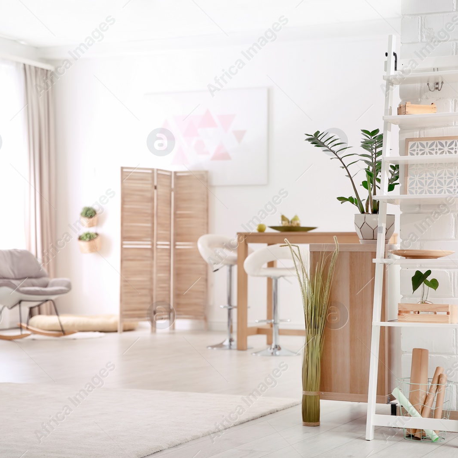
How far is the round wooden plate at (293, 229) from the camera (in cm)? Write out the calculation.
Opposite edges: (269, 227), (316, 227)
Real size ≈ 37.9 cm
Size in the image = 316 − 269 = 47 px
Focal length ≈ 750 px
Distance = focal length × real size / size in the image = 750 × 37.9 / 47 = 604.8 cm
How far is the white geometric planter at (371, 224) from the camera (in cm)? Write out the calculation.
Opposite edges: (354, 228), (394, 228)
Real size ≈ 18.5 cm
Size in the image = 394 − 354 = 40 px
Distance = focal length × real size / size in the image = 750 × 18.5 / 40 = 346.9 cm
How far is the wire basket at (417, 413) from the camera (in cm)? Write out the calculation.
Opposite edges: (428, 382), (428, 441)
Real size ≈ 24.7 cm
Size in the image = 441 − 382 = 59 px
Distance = focal length × real size / size in the image = 750 × 24.7 / 59 = 314.0 cm
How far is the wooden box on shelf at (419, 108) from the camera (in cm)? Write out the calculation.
Opposite edges: (397, 109), (436, 107)
Real size ≈ 16.9 cm
Size in the image = √((436 − 397)² + (109 − 107)²) = 39 px
Distance = focal length × real size / size in the image = 750 × 16.9 / 39 = 325.0 cm
